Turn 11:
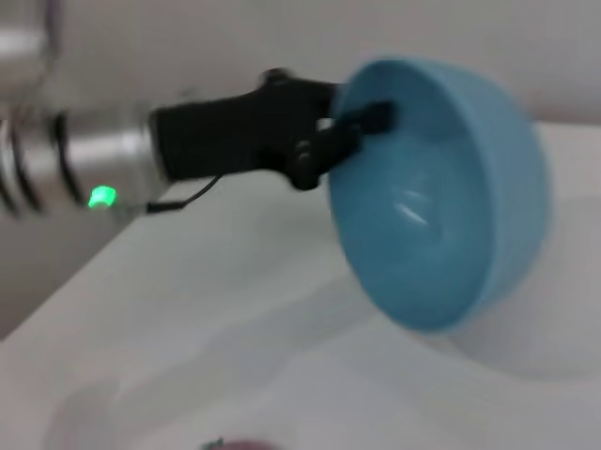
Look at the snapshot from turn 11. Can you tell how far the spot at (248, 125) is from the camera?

About 322 millimetres.

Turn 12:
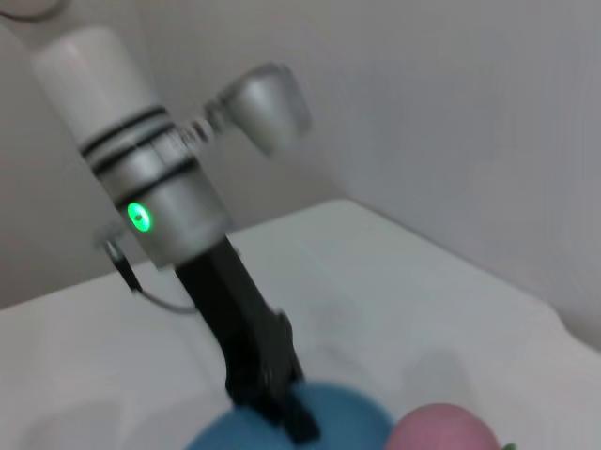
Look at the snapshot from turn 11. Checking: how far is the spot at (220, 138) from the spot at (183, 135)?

About 20 millimetres.

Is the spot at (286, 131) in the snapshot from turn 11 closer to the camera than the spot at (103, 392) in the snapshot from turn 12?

Yes.

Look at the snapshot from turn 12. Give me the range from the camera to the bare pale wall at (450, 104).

About 599 millimetres.

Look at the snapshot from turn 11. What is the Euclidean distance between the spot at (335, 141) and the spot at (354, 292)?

About 176 millimetres.

